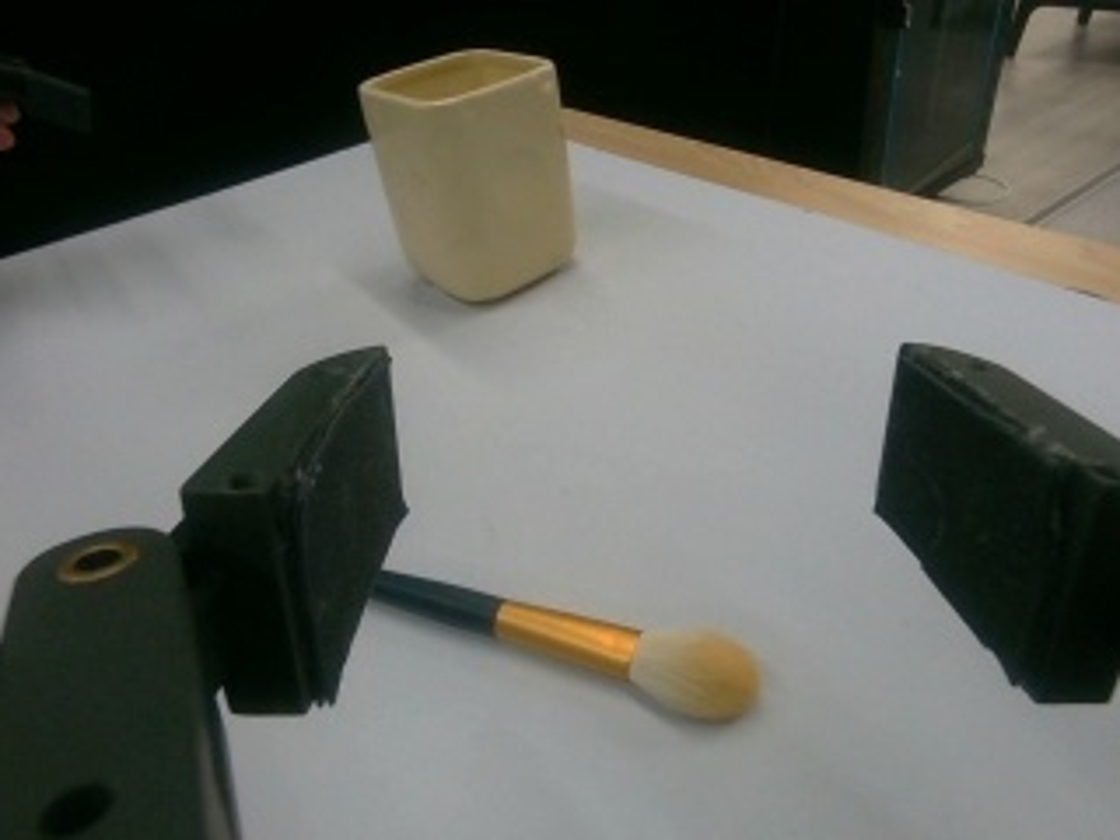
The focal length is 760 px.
(1) With fake shallow focus locked on the nearest part of the scene, which of the gold ferrule or the cup would look crisper?
[A] the gold ferrule [B] the cup
Solution: A
(2) In a NumPy image array indexed as img[row, col] with row 0 at the top, is the row index of the cup smaller than that of the gold ferrule?
[A] yes [B] no
Solution: A
(3) With y measured downward from the top of the image, whose center has the lower y number, the gold ferrule or the cup?
[A] the cup [B] the gold ferrule
Solution: A
